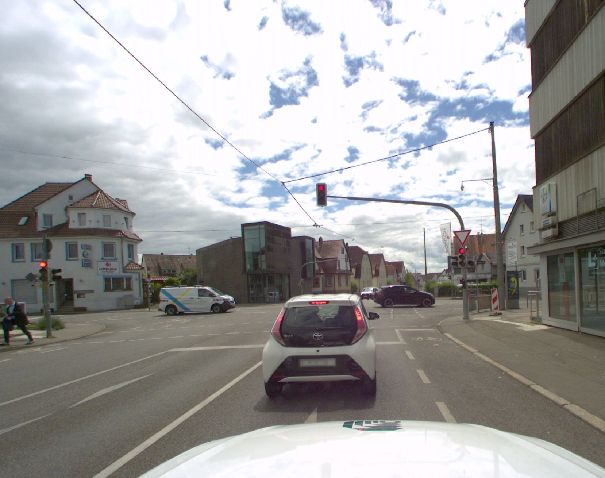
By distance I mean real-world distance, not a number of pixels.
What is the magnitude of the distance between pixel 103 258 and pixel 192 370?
36660 millimetres

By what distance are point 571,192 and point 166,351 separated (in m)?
11.8

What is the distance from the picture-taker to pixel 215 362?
26.2 feet

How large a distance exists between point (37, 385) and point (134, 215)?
3865 cm

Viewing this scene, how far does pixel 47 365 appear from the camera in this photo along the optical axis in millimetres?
9591

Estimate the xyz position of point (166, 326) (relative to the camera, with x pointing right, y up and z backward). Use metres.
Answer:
(-6.79, -4.58, -19.39)

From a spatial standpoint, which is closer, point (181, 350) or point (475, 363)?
point (475, 363)

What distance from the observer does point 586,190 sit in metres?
7.82

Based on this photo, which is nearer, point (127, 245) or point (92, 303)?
point (92, 303)

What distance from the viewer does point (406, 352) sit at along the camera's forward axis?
7690mm

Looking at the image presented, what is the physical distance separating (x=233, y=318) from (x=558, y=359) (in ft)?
61.1

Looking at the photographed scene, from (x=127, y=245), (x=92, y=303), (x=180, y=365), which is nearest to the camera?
(x=180, y=365)

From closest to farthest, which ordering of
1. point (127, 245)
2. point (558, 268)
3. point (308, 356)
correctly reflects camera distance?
point (308, 356) < point (558, 268) < point (127, 245)

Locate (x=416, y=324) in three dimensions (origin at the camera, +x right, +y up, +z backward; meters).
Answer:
(4.78, -3.50, -13.85)

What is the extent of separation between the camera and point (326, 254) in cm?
6412

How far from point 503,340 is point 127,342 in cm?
1257

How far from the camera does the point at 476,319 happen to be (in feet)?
44.5

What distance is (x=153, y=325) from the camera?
20.9 meters

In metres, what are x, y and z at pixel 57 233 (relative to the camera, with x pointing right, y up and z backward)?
(-23.01, 0.11, -39.55)

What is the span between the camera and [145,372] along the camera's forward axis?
7587 mm

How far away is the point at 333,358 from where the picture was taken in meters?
4.67

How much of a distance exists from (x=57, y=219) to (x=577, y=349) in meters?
45.5
